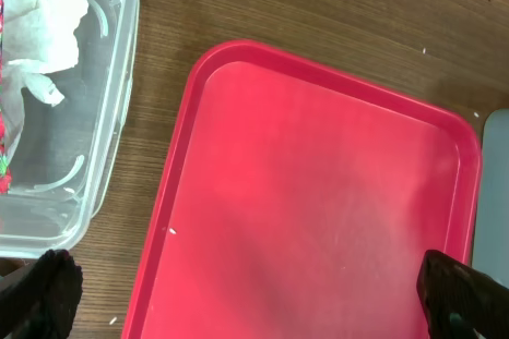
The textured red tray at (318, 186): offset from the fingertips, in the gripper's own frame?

2.4 inches to the right, 3.9 inches down and 7.6 inches forward

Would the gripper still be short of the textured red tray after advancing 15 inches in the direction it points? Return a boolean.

False

